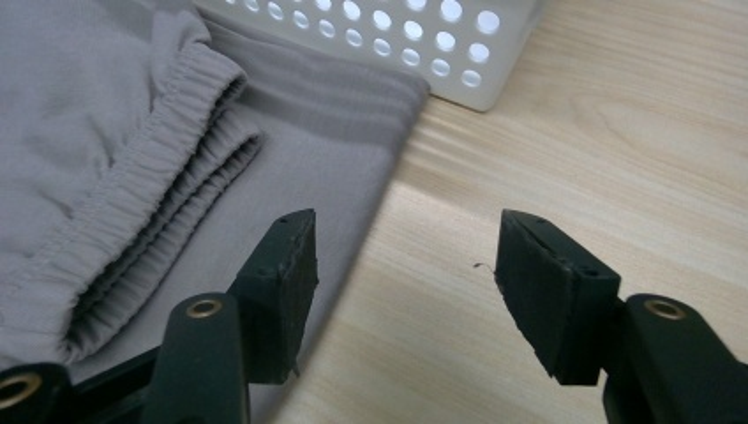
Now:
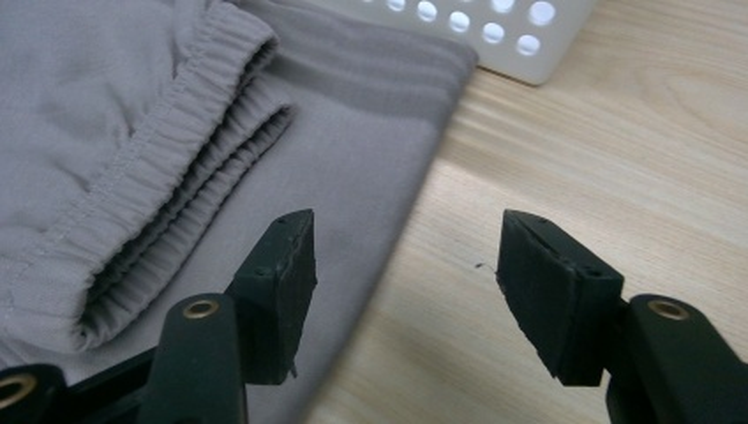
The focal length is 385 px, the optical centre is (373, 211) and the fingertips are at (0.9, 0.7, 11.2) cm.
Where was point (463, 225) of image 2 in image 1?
[415, 240]
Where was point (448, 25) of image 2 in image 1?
[402, 60]
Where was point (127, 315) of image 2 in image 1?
[109, 330]
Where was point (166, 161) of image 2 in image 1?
[144, 190]
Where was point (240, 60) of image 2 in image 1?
[211, 97]
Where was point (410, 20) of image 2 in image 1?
[367, 54]
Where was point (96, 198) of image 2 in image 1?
[79, 225]
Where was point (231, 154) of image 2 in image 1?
[205, 180]
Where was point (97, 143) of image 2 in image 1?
[80, 173]
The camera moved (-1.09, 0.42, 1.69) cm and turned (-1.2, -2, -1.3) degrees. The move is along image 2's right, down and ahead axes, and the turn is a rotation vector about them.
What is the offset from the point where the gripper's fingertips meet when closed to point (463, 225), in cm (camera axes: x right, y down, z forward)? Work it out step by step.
Match in image 1: (415, 240)
Lens distortion: small
Corrected for the turn = (415, 240) rotated by (1.2, 2, 1.3) degrees = (428, 233)
Parallax in x = 428 - 463 = -35 px
Pixels from centre = 428 - 373 = 55 px
Depth = (focal length × move right - pixels from centre × move ahead) / parallax = (385 × (-1.09) - 55 × 1.69) / (-35) = (-419.65 - 92.95) / (-35) = -512.6 / (-35) = 14.6 cm
Right of the camera = (x - centre x) × depth / focal length = (463 - 373) × 14.6 / 385 = 3.4 cm
Down from the camera = (y - centre y) × depth / focal length = (225 - 211) × 14.6 / 385 = 0.5 cm
Offset = (right, down, depth) - fingertips = (3.4, 0.5, 14.6) - (0.9, 0.7, 11.2) = (2.5, -0.2, 3.4) cm
Between the fingers? no
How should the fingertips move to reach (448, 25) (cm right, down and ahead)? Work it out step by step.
Match in image 1: (402, 60)
Lens distortion: small
Corrected for the turn = (402, 60) rotated by (1.2, 2, 1.3) degrees = (419, 51)
Parallax in x = 419 - 448 = -29 px
Pixels from centre = 419 - 373 = 46 px
Depth = (focal length × move right - pixels from centre × move ahead) / parallax = (385 × (-1.09) - 46 × 1.69) / (-29) = (-419.65 - 77.74) / (-29) = -497.39 / (-29) = 17.2 cm
Right of the camera = (x - centre x) × depth / focal length = (448 - 373) × 17.2 / 385 = 3.4 cm
Down from the camera = (y - centre y) × depth / focal length = (25 - 211) × 17.2 / 385 = -8.3 cm
Offset = (right, down, depth) - fingertips = (3.4, -8.3, 17.2) - (0.9, 0.7, 11.2) = (2.5, -9.0, 6.0) cm
Between the fingers? no
